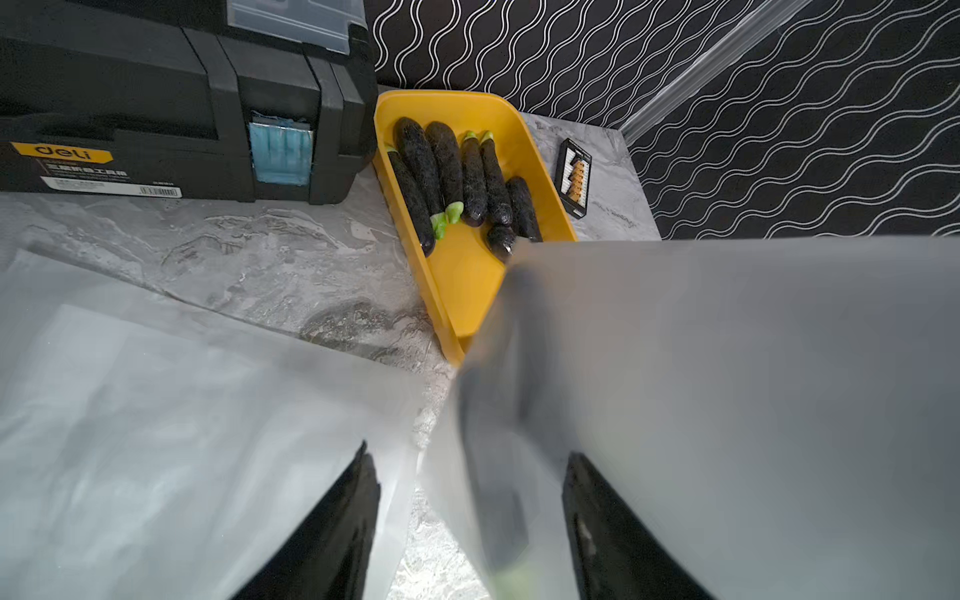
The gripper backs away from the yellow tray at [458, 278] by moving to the right.
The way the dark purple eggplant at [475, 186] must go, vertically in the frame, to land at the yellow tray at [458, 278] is down.
